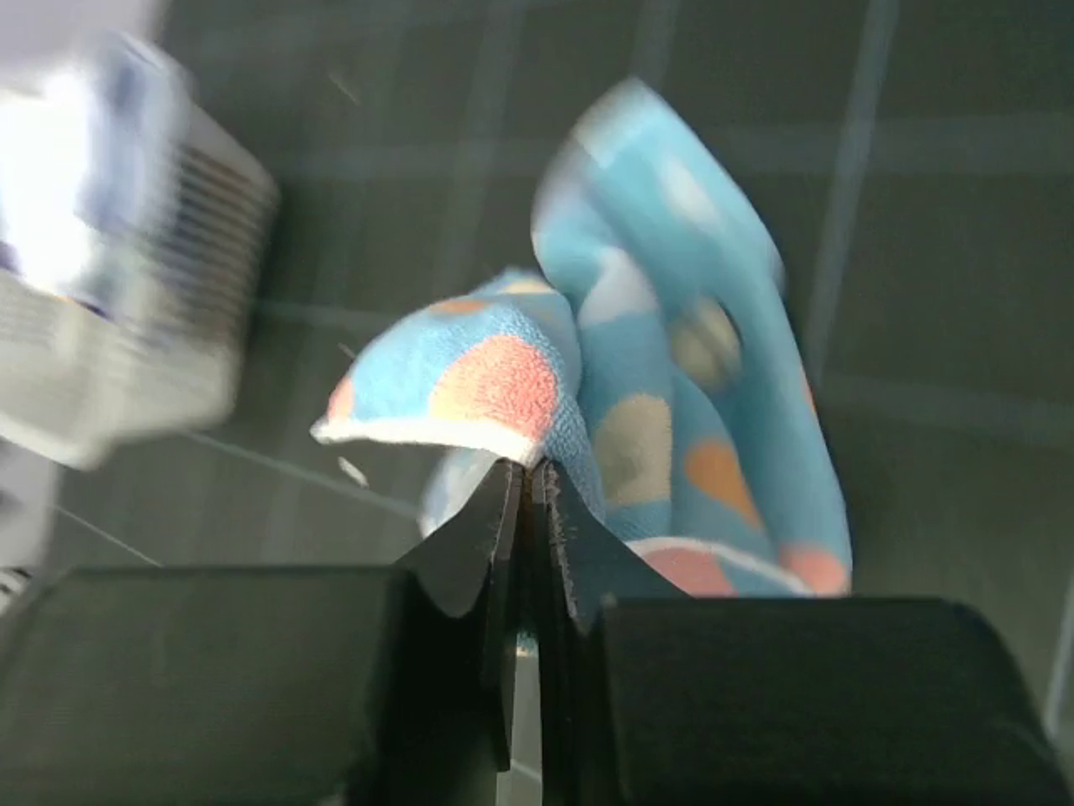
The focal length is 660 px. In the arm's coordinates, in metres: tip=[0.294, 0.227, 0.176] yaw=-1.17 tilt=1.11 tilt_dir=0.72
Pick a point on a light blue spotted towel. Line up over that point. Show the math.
Light blue spotted towel: at (695, 427)
Spot straight below the gripper: (692, 489)
Error right in the picture ≈ -0.004 m
Error up in the picture ≈ 0.024 m
Picture right, in the arm's axes = (cos(yaw), sin(yaw)) = (cos(-1.17), sin(-1.17)) = (0.390, -0.921)
Picture up, in the arm's axes = (-sin(yaw), cos(yaw)) = (0.921, 0.390)
Move = error right × picture right + error up × picture up = -0.004 × (0.390, -0.921) + 0.024 × (0.921, 0.390) = (0.021, 0.013) m
New position = tip + move = (0.294, 0.227) + (0.021, 0.013) = (0.315, 0.240) m
Length of the move = √(0.021² + 0.013²) = 0.025 m
Already lined up (within 0.02 m)? 0.025 ≥ 0.02, so no
